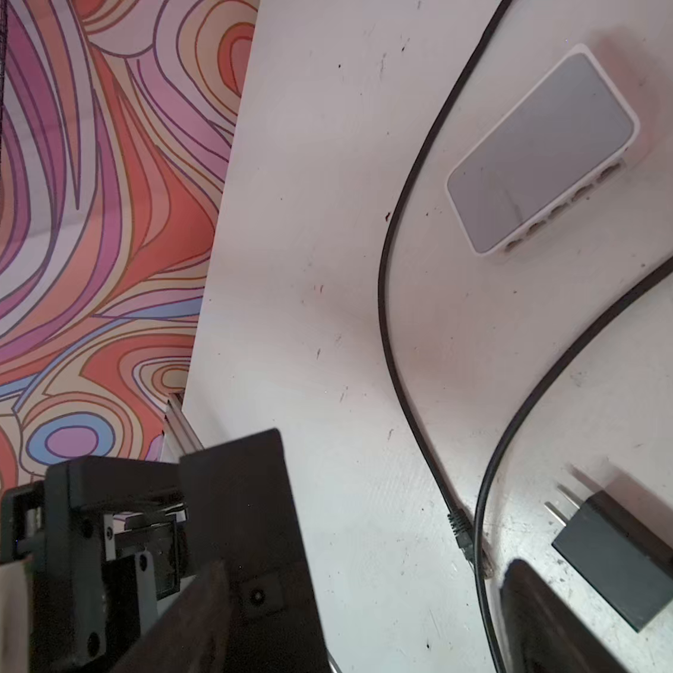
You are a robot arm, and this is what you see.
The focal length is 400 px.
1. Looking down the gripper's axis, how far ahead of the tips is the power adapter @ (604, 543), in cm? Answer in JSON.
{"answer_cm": 7.4}
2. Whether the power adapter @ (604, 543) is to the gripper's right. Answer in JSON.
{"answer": true}
